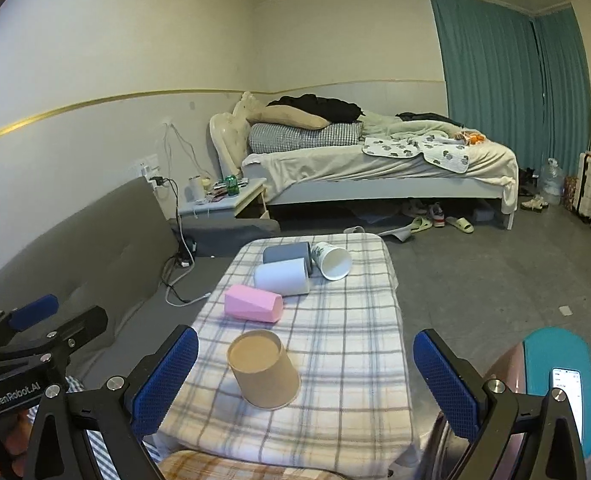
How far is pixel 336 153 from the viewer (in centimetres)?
164.6

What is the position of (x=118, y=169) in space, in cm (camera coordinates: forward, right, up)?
(99.7, -83.2, 34.1)

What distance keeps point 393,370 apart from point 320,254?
287 mm

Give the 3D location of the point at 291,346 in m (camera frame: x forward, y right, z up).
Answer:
(0.411, -0.007, -0.177)

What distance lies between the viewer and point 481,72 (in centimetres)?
212.4

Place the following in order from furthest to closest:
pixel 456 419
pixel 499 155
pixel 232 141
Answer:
pixel 232 141 → pixel 499 155 → pixel 456 419

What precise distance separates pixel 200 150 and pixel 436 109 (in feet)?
8.677

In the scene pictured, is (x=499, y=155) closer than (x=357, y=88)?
Yes

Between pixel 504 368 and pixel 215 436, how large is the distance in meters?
0.510

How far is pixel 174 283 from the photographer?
1030 millimetres

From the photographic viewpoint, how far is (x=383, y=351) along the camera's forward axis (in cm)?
36.5

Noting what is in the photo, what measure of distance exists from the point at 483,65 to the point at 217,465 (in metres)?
3.906

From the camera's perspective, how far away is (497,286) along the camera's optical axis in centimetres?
106.0

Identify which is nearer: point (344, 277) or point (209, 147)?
point (344, 277)

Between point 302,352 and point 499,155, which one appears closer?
point 302,352

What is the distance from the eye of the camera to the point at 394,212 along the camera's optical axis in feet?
6.496

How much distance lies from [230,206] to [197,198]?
0.307 meters

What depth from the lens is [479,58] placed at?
6.686 feet

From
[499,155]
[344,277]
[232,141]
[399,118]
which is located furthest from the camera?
[399,118]

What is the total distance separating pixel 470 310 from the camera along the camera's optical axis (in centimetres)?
98.9

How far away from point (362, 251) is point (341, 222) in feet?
4.569

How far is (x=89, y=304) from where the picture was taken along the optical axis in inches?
27.42

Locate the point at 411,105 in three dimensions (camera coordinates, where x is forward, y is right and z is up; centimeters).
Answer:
(258.2, 134.2, 160.4)
